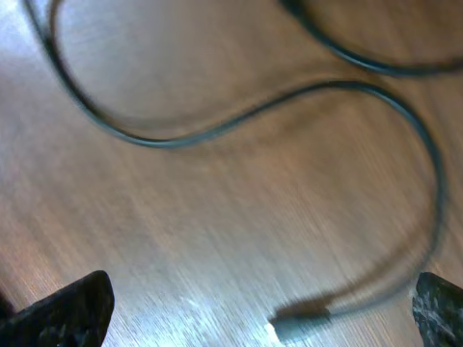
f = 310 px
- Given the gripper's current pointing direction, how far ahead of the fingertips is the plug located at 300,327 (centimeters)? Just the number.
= 8.2
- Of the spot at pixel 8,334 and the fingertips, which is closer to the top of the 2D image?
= the fingertips
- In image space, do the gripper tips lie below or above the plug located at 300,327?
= above
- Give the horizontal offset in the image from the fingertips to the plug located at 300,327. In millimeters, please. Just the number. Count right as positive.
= 25
